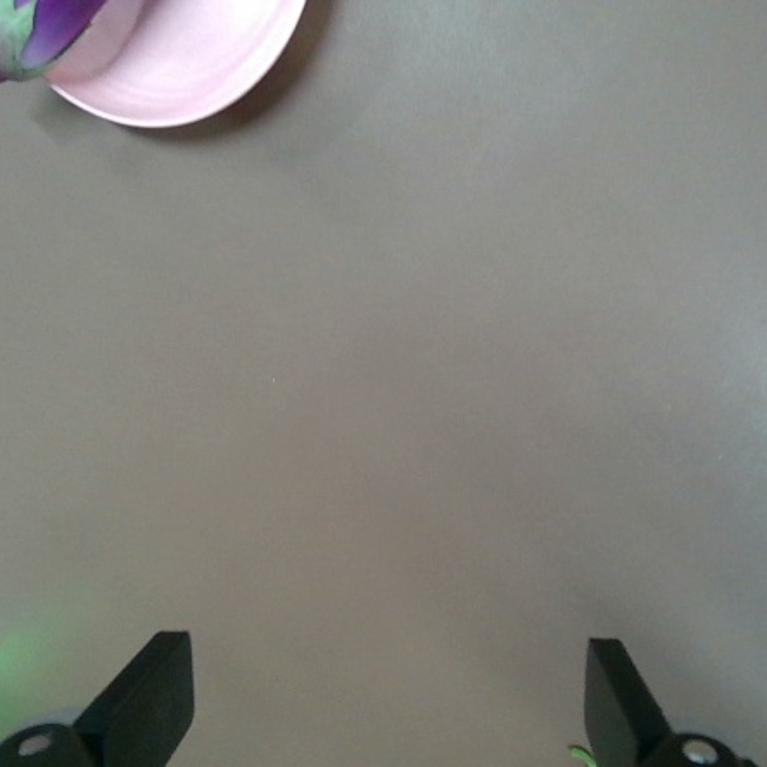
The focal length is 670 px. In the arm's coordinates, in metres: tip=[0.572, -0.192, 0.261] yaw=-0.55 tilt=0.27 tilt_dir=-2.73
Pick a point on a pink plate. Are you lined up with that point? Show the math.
Pink plate: pixel (156, 61)
Where the gripper would land: (482, 392)
Offset right in the image ≈ -0.181 m
Offset up in the image ≈ 0.190 m
Image right, in the arm's axes = (cos(yaw), sin(yaw)) = (cos(-0.55), sin(-0.55)) = (0.853, -0.523)
Image up, in the arm's axes = (-sin(yaw), cos(yaw)) = (0.523, 0.853)
Move = offset right · image right + offset up · image up = -0.181 · (0.853, -0.523) + 0.190 · (0.523, 0.853) = (-0.055, 0.257) m
Goal = tip + move = (0.572, -0.192) + (-0.055, 0.257) = (0.517, 0.065) m
Length of the move = √((-0.055)² + 0.257²) = 0.263 m
Lined up (within 0.02 m)? 0.263 ≥ 0.02, so no
